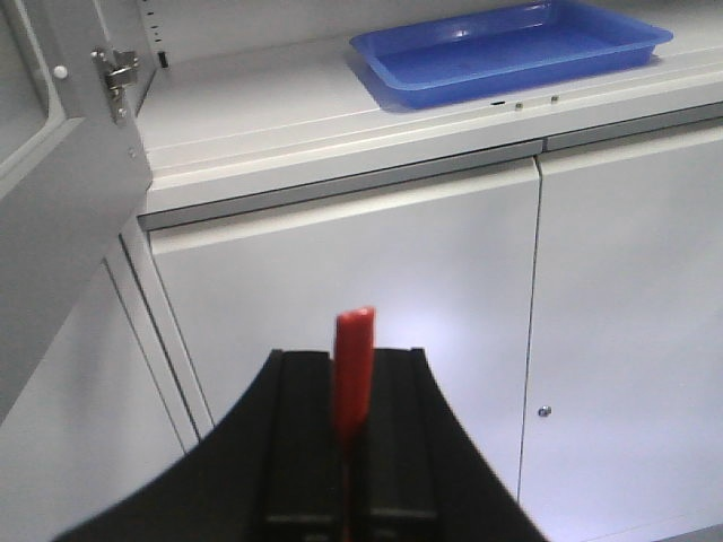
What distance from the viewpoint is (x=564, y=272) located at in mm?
673

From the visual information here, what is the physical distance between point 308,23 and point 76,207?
625 millimetres

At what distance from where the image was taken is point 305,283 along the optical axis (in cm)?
62.4

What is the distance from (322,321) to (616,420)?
500 millimetres

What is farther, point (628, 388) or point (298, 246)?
point (628, 388)

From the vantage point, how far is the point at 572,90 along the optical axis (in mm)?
592

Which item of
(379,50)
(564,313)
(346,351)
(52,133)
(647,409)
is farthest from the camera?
(647,409)

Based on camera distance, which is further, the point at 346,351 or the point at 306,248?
the point at 306,248

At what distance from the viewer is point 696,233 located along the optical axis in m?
0.67

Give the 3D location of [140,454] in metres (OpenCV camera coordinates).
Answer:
(-0.276, 0.276, 0.742)

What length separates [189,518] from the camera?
66mm

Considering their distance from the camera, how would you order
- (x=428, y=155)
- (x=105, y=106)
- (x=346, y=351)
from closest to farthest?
(x=346, y=351), (x=105, y=106), (x=428, y=155)

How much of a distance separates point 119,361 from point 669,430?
81.8cm

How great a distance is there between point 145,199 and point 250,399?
1.565ft

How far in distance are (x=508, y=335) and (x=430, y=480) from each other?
670mm

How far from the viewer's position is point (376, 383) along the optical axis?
0.10 m

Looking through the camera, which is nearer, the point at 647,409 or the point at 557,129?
the point at 557,129

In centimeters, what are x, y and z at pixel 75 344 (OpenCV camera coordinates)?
(-29.3, 10.5, 59.9)

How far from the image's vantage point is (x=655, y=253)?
68.1 centimetres

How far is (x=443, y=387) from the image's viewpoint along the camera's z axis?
0.74 metres

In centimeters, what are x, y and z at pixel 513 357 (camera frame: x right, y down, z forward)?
(21.6, 14.6, 73.7)

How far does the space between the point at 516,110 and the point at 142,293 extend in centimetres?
44.0

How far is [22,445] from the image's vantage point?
25.63 inches
